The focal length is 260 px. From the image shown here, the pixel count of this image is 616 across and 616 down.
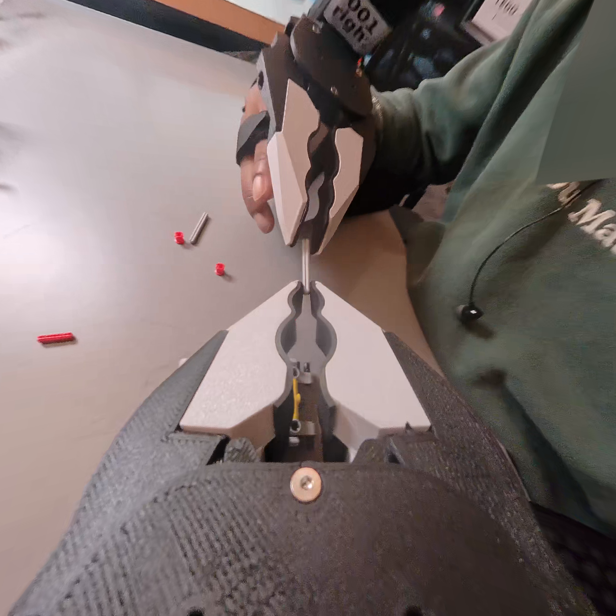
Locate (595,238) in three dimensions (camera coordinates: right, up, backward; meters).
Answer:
(0.190, 0.046, -0.171)

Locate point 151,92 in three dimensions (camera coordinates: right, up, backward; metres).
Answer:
(-0.196, 0.270, -0.324)

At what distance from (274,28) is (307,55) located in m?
0.42

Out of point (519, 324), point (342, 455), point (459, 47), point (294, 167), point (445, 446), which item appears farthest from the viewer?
point (459, 47)

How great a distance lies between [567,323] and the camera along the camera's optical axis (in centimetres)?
18.0

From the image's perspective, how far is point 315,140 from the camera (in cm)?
19.8

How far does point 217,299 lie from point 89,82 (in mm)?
319

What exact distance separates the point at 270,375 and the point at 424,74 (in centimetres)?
327.9

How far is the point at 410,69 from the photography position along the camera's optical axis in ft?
7.47

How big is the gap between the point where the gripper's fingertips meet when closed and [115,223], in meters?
0.18

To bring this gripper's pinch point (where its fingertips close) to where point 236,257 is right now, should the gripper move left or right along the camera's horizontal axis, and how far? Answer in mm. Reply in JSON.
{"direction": "left", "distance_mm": 64}

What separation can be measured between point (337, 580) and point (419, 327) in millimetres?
250

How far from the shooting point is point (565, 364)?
0.18 meters

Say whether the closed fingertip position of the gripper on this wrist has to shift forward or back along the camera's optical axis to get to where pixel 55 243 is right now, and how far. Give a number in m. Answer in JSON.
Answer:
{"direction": "forward", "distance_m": 0.034}

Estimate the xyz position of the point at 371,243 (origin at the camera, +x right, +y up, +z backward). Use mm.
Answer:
(76, 77, -309)

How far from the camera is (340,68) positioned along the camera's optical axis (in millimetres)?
184

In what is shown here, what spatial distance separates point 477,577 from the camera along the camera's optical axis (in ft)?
0.13

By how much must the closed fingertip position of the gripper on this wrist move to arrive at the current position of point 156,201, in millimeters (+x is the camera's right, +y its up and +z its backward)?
(-139, 84, -84)

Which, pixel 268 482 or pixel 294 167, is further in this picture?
pixel 294 167

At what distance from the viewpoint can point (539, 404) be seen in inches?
7.42

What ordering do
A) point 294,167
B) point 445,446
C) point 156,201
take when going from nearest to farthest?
point 445,446 → point 294,167 → point 156,201

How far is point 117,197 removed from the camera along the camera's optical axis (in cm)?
22.5

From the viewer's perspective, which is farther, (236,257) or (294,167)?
(236,257)

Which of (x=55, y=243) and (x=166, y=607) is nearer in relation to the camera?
(x=166, y=607)

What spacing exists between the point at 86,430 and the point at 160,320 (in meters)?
0.07

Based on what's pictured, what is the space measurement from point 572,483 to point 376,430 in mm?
250

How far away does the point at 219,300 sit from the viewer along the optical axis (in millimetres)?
205
